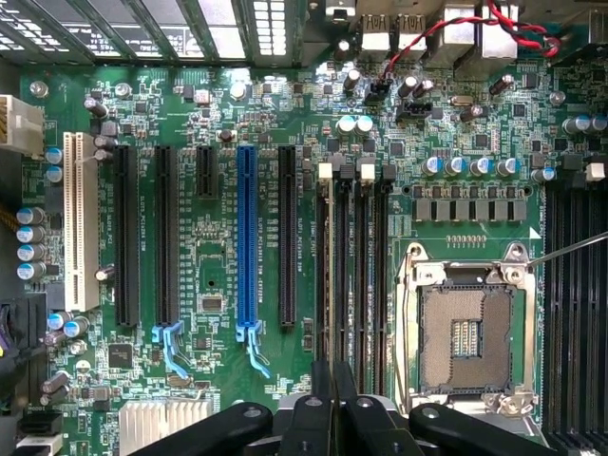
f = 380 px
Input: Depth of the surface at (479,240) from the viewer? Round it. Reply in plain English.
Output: 20 cm from the camera.
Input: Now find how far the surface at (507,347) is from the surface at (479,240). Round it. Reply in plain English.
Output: About 6 cm.
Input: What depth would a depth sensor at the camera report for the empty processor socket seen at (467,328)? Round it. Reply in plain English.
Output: Maybe 20 cm.
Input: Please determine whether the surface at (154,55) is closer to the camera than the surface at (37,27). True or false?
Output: False
